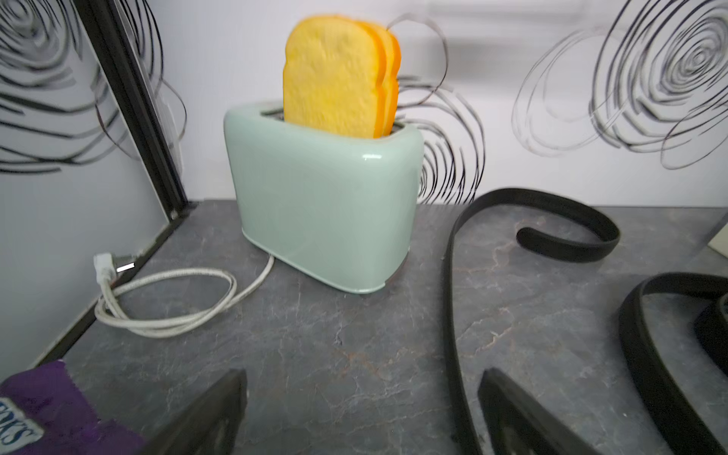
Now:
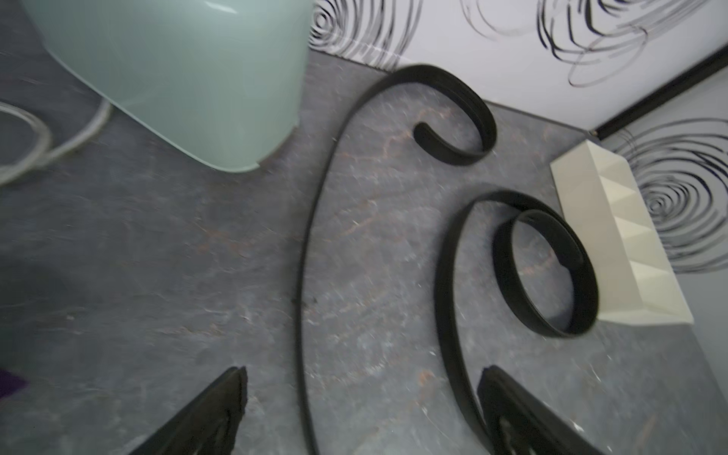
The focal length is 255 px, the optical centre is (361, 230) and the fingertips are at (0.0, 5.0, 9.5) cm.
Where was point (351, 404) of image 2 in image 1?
out of view
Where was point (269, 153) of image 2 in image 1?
[393, 273]
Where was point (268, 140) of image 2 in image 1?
[392, 262]
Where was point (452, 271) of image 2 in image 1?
[670, 384]
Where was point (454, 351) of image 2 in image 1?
out of view
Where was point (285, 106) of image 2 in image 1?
[402, 233]
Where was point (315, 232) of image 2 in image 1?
[457, 347]
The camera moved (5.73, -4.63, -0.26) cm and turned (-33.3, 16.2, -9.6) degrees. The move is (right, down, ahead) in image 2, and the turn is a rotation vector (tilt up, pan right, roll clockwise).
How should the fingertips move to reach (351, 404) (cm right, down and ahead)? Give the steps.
Match in image 1: out of view, so can't triangulate
Estimated depth ≈ 24.2 cm
Right of the camera ≈ -0.9 cm
Down from the camera ≈ 15.5 cm
From the fingertips = (right, down, depth) - fingertips = (-0.9, 15.5, 24.2) - (0.0, 5.0, 9.5) = (-0.9, 10.5, 14.7) cm
Would closing now pinch that exact spot? no
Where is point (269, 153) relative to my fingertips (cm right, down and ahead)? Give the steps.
Match in image 1: (393, 273)
Lens distortion: small
Without the rotation = (393, 273) rotated by (33.3, -16.2, 9.6) degrees = (324, 116)
Shift in x = 324 - 269 = 55 px
Pixels from centre = 324 - 361 = -37 px
Depth = (focal length × move right - pixels from centre × move ahead) / shift = (255 × 5.73 - (-37) × (-0.26)) / 55 = (1461.15 - 9.62) / 55 = 1451.53 / 55 = 26.4 cm
Right of the camera ≈ -9.6 cm
Down from the camera ≈ -7.4 cm
From the fingertips = (right, down, depth) - fingertips = (-9.6, -7.4, 26.4) - (0.0, 5.0, 9.5) = (-9.6, -12.4, 16.9) cm
Would closing now pinch that exact spot? no
